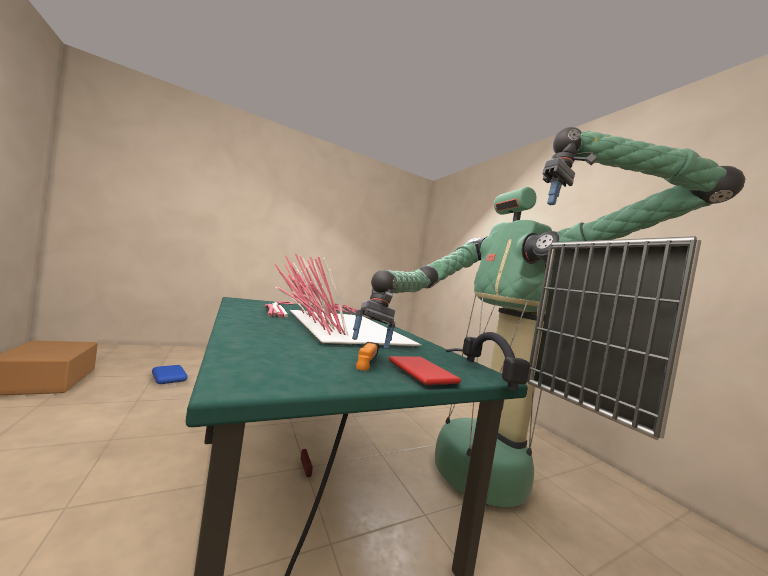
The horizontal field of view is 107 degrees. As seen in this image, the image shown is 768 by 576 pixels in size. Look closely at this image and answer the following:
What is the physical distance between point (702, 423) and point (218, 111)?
461.5 cm

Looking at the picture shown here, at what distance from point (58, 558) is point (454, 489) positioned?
1540mm

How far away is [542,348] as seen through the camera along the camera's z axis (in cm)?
103.8

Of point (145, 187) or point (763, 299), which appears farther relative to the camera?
point (145, 187)

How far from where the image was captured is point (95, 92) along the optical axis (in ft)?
8.396

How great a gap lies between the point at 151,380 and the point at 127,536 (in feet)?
4.808

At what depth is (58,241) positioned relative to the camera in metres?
2.546

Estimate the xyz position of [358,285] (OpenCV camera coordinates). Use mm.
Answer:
(-348, -34, 3908)

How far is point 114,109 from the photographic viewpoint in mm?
2627

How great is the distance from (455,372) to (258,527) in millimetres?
987

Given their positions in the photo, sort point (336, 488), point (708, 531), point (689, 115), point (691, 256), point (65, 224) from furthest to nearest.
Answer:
1. point (65, 224)
2. point (689, 115)
3. point (708, 531)
4. point (336, 488)
5. point (691, 256)

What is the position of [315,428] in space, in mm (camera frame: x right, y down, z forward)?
(-449, 921, 1875)

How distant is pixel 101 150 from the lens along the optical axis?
8.577ft

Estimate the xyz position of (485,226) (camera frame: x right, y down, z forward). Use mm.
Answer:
(1158, -702, 3265)

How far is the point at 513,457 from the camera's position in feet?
4.914

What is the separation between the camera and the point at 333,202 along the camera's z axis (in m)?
3.637

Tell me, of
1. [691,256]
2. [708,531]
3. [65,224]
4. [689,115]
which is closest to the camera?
[691,256]

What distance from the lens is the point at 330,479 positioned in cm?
143.8

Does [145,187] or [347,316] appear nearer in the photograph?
[347,316]

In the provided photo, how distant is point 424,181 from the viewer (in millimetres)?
4225

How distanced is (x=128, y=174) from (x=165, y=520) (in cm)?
300.5

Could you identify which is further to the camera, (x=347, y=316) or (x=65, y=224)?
(x=65, y=224)

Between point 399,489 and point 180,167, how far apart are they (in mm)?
3412
